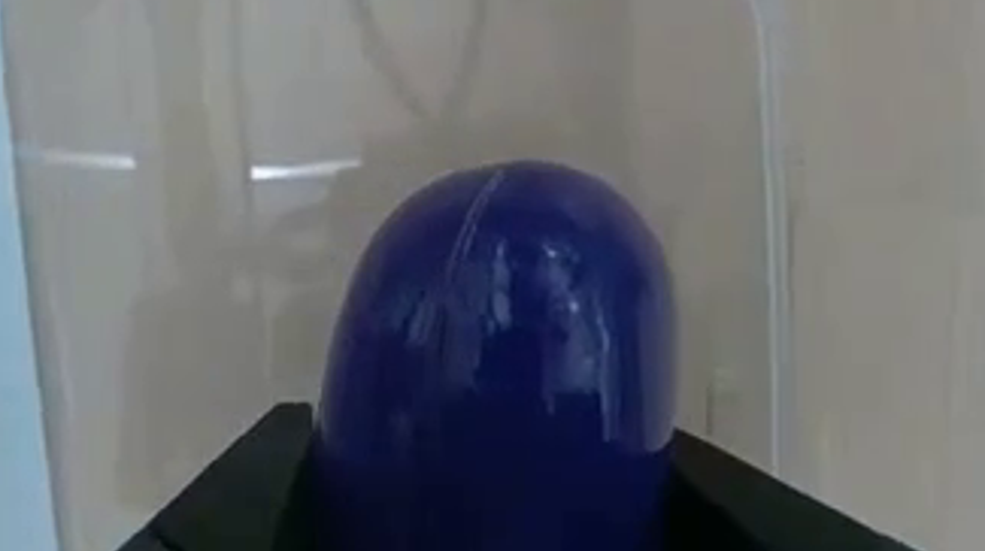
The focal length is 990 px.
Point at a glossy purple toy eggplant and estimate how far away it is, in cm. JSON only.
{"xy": [498, 413], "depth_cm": 8.2}
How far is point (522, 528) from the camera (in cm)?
8.3
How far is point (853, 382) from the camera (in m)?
0.129
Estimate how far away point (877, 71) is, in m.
0.125
